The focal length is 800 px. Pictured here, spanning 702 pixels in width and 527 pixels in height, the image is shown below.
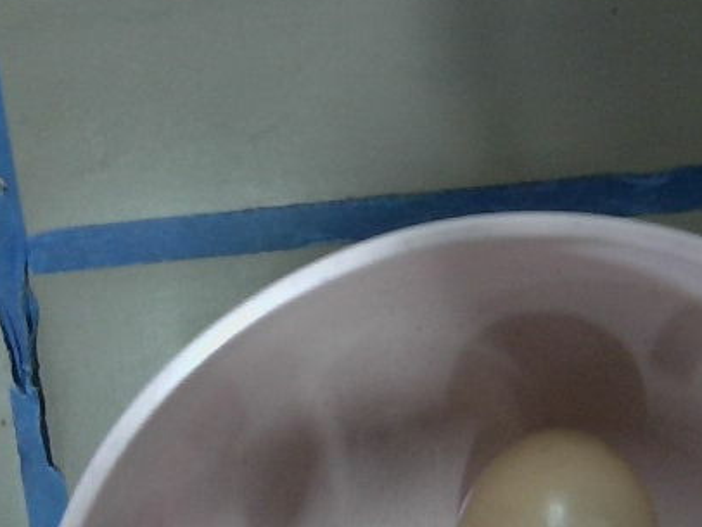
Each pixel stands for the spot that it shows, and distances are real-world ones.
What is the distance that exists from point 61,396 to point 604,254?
0.417ft

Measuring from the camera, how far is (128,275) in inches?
7.20

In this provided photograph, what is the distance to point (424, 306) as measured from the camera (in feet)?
0.529

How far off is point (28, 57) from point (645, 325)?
0.141 meters

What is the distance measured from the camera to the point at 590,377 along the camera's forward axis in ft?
0.549

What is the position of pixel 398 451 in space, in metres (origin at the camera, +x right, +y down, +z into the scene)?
(0.010, 0.042, 0.175)

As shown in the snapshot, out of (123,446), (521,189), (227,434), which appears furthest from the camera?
(521,189)

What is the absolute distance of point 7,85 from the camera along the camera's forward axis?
0.181m

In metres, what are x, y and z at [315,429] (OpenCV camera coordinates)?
(-0.008, 0.035, 0.169)

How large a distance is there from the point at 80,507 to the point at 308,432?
0.060 metres

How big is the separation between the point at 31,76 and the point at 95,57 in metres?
0.015

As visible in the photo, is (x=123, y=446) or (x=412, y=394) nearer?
(x=123, y=446)

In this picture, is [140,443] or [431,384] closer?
[140,443]

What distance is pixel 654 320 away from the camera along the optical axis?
147 mm

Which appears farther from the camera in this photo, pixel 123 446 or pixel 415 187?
pixel 415 187

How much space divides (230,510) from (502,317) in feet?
0.223

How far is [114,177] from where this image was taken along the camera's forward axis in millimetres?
181

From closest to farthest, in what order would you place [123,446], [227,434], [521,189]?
[123,446]
[227,434]
[521,189]

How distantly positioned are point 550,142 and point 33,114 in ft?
0.373

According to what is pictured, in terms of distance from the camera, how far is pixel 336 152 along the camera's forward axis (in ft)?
0.585

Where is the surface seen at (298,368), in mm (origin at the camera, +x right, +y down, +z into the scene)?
(-11, 21, 160)

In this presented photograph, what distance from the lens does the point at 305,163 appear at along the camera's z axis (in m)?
0.179

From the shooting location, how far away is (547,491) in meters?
0.151
